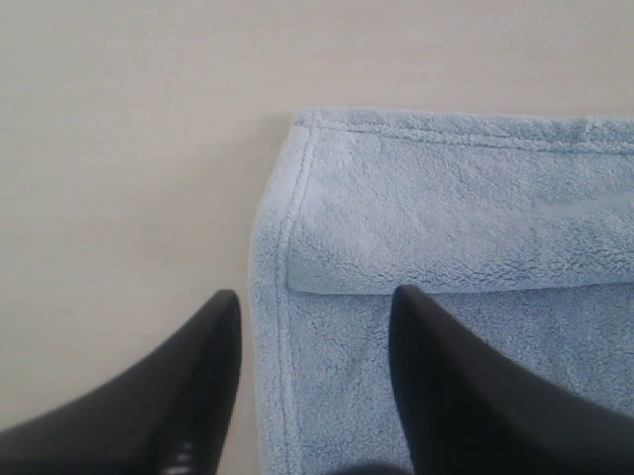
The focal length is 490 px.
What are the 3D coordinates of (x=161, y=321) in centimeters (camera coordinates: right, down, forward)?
(-9.6, 6.6, 30.7)

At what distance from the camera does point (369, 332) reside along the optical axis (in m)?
0.274

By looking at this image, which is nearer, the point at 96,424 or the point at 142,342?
the point at 96,424

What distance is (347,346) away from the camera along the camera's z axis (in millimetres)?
273

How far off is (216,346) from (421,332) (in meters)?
0.039

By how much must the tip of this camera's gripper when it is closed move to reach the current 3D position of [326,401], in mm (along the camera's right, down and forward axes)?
(4, 68, 144)

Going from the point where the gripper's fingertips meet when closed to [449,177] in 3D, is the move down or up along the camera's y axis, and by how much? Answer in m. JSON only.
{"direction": "up", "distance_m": 0.055}

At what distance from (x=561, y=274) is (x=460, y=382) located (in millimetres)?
218

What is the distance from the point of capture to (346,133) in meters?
0.330

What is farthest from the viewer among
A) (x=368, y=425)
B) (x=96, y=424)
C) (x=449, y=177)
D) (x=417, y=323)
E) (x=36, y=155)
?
(x=36, y=155)

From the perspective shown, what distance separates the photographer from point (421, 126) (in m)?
0.318

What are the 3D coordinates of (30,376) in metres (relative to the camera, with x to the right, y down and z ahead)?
(-0.181, 0.102, 0.313)

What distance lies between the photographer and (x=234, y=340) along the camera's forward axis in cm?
11.6

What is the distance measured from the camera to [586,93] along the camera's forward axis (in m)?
0.301

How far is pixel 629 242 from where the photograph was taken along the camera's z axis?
0.857ft

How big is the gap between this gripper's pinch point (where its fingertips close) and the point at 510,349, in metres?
0.171

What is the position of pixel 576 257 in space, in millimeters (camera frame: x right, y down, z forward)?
(140, 23, 264)

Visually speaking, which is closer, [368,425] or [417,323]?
[417,323]

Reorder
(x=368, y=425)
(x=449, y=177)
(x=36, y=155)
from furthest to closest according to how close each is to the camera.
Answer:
(x=36, y=155) > (x=449, y=177) > (x=368, y=425)

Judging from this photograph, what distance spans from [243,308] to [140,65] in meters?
0.230

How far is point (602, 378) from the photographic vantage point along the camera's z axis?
0.785ft

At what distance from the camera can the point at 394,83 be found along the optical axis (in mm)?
336

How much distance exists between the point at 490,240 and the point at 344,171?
3.94 inches

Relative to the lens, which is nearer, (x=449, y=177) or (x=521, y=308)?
(x=521, y=308)

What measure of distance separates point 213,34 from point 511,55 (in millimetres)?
228

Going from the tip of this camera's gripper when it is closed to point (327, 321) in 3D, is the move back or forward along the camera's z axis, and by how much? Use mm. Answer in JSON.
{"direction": "forward", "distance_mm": 162}

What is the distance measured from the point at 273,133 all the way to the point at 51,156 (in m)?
0.182
